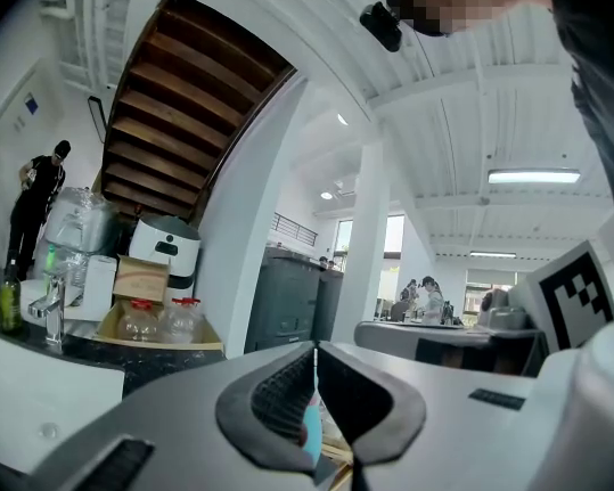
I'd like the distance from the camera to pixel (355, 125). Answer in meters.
Estimated at 1.449 meters.
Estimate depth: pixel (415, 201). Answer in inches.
Pixel (415, 201) sits about 100.8 inches away.
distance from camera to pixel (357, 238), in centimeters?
The depth is 138.1 centimeters.
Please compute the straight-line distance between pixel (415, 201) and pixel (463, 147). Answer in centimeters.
Roughly 124.1 centimeters in a straight line.
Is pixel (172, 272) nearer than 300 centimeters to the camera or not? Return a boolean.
True
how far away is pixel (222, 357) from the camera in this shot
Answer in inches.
Maybe 18.1 inches.
